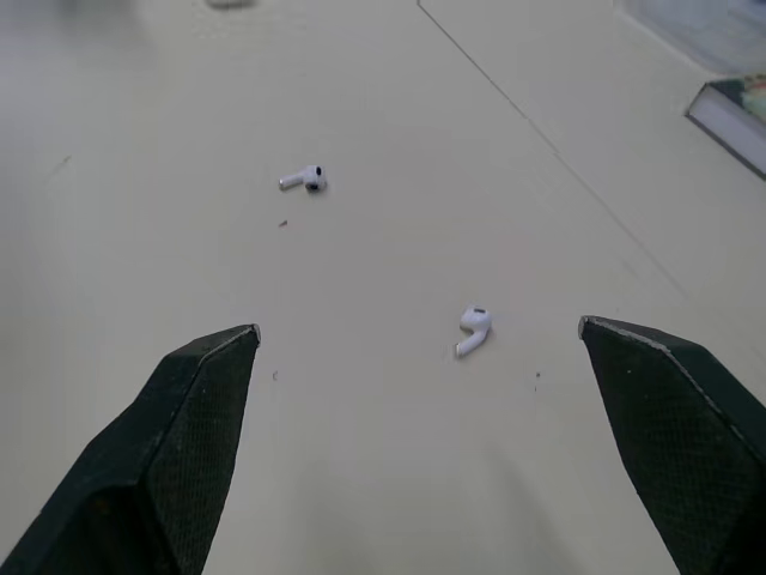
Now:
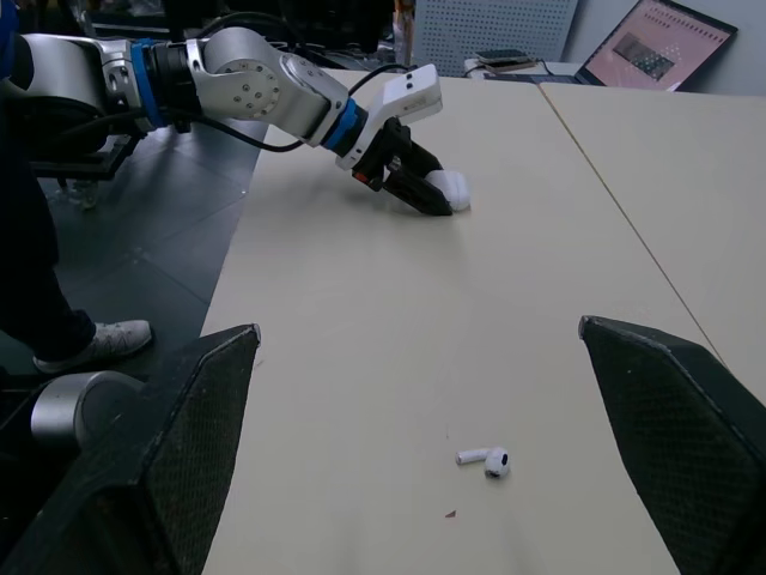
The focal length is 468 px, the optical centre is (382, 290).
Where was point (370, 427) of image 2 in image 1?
[197, 181]
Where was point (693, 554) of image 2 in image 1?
on the gripper
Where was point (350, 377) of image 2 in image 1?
[167, 150]
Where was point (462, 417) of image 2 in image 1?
[284, 156]
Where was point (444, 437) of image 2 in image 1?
[270, 173]
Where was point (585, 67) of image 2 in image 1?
out of view
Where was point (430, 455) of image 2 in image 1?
[260, 188]
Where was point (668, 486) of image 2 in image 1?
on the gripper
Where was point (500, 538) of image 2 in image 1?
[334, 228]
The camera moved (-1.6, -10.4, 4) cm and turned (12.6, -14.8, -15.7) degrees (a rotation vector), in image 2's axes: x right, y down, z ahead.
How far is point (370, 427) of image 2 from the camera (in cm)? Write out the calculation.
Match in image 1: (197, 181)
Lens distortion: small
Without the rotation = (197, 181) rotated by (-12.6, 14.8, 15.7) degrees = (348, 262)
Parallax in y = 262 - 427 = -165 px
Pixels from centre = 262 - 290 = -28 px
Depth = (focal length · move down - pixels from centre · move ahead) / parallax = (468 · (-10.4) - (-28) · 4) / (-165) = (-4867.2 - (-112)) / (-165) = -4755.2 / (-165) = 28.8 cm
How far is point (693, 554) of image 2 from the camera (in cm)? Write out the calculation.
Match in image 1: it moves with the camera, so can't triangulate
Depth ≈ 6.8 cm
